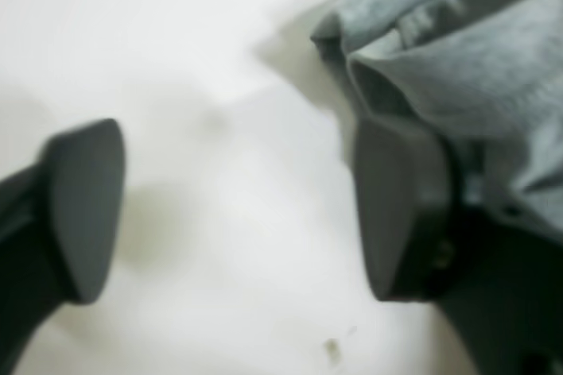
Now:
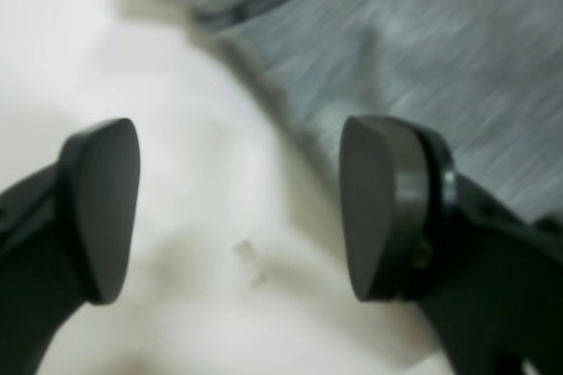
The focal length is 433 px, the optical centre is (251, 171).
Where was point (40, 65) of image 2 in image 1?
[91, 73]
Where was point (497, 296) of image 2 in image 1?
on the gripper
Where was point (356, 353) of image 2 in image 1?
out of view
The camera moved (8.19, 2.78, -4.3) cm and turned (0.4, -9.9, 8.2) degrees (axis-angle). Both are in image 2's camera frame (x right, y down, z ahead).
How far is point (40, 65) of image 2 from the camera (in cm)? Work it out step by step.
Same point in image 1: (91, 73)
Lens distortion: small
Without the rotation = (91, 73) rotated by (-0.4, 9.9, -8.2) degrees = (160, 98)
Parallax in x = 160 - 40 = 120 px
Pixels from centre = 160 - 251 = -91 px
Depth = (focal length · move right - pixels from centre · move ahead) / parallax = (433 · 8.19 - (-91) · (-4.3)) / 120 = (3546.27 - 391.3) / 120 = 3154.97 / 120 = 26.3 cm
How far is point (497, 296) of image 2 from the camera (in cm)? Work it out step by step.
Same point in image 1: it moves with the camera, so can't triangulate
Depth ≈ 7.0 cm
